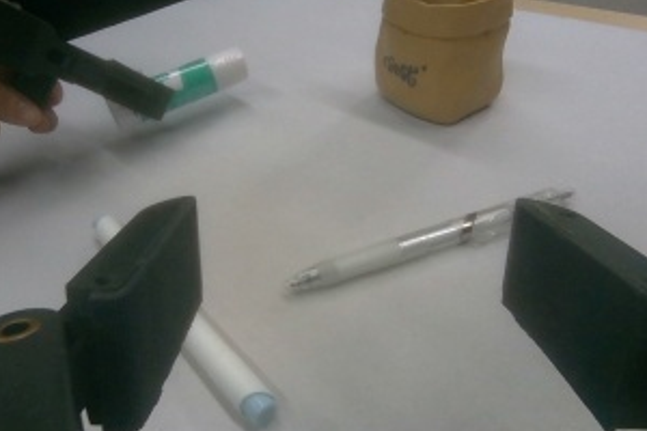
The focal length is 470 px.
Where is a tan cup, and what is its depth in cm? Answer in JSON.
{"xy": [438, 74], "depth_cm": 28.1}
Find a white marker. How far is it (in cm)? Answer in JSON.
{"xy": [236, 384], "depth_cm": 17.1}
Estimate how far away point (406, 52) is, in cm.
28.7
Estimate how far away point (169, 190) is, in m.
0.28
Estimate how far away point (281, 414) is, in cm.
16.8
